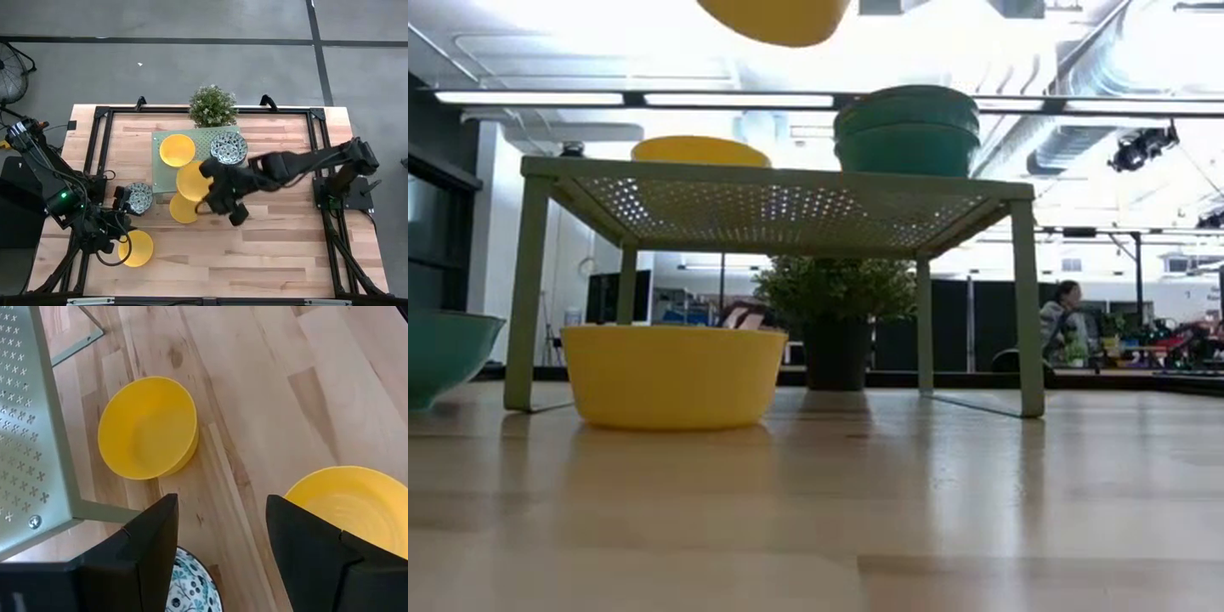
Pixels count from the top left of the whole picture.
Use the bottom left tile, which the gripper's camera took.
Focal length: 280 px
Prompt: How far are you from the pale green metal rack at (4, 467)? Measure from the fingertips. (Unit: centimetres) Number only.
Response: 17.9

